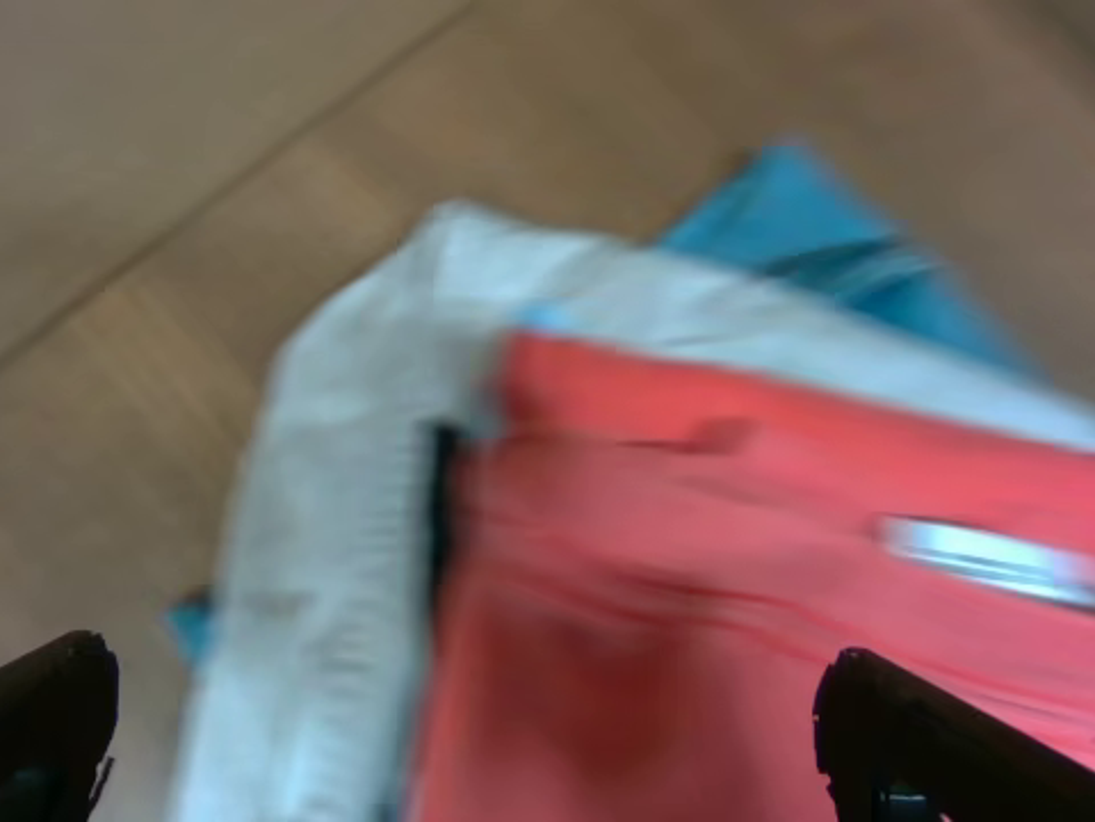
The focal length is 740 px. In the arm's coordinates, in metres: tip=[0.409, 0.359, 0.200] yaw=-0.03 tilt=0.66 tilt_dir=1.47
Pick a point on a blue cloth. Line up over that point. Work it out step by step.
Blue cloth: pixel (785, 227)
Spot straight below the gripper: (447, 622)
Gap right in the image ≈ 0.134 m
Gap up in the image ≈ 0.145 m
Image right, in the arm's axes = (cos(yaw), sin(yaw)) = (cos(-0.03), sin(-0.03)) = (1.000, -0.030)
Image up, in the arm's axes = (-sin(yaw), cos(yaw)) = (0.030, 1.000)
Move = gap right × image right + gap up × image up = 0.134 × (1.000, -0.030) + 0.145 × (0.030, 1.000) = (0.138, 0.141) m
New position = tip + move = (0.409, 0.359) + (0.138, 0.141) = (0.547, 0.500) m
Distance to move = √(0.138² + 0.141²) = 0.197 m
Lined up before moving (within 0.02 m)? 0.197 ≥ 0.02, so no
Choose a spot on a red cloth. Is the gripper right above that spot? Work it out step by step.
Red cloth: pixel (676, 567)
Spot straight below the gripper: (447, 622)
Gap right in the image ≈ 0.056 m
Gap up in the image ≈ 0.014 m
Image right, in the arm's axes = (cos(yaw), sin(yaw)) = (cos(-0.03), sin(-0.03)) = (1.000, -0.030)
Image up, in the arm's axes = (-sin(yaw), cos(yaw)) = (0.030, 1.000)
Move = gap right × image right + gap up × image up = 0.056 × (1.000, -0.030) + 0.014 × (0.030, 1.000) = (0.056, 0.012) m
New position = tip + move = (0.409, 0.359) + (0.056, 0.012) = (0.465, 0.371) m
Distance to move = √(0.056² + 0.012²) = 0.057 m
Lined up (within 0.02 m)? 0.057 ≥ 0.02, so no
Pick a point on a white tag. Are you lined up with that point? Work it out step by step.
White tag: pixel (1009, 562)
Spot straight below the gripper: (447, 622)
Gap right in the image ≈ 0.145 m
Gap up in the image ≈ 0.015 m
Image right, in the arm's axes = (cos(yaw), sin(yaw)) = (cos(-0.03), sin(-0.03)) = (1.000, -0.030)
Image up, in the arm's axes = (-sin(yaw), cos(yaw)) = (0.030, 1.000)
Move = gap right × image right + gap up × image up = 0.145 × (1.000, -0.030) + 0.015 × (0.030, 1.000) = (0.145, 0.011) m
New position = tip + move = (0.409, 0.359) + (0.145, 0.011) = (0.554, 0.370) m
Distance to move = √(0.145² + 0.011²) = 0.145 m
Lined up (within 0.02 m)? 0.145 ≥ 0.02, so no
